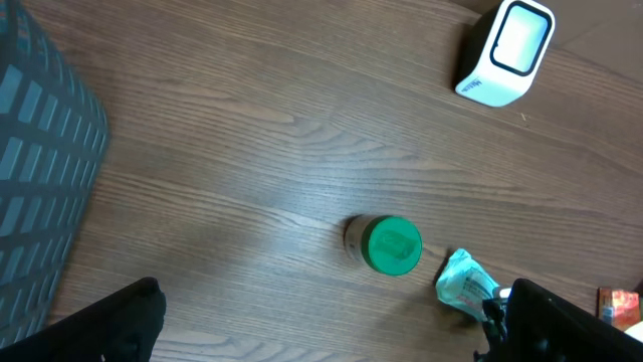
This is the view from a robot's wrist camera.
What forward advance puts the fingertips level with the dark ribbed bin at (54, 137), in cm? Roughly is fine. 17 cm
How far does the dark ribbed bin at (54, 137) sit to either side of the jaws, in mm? Left: 208 mm
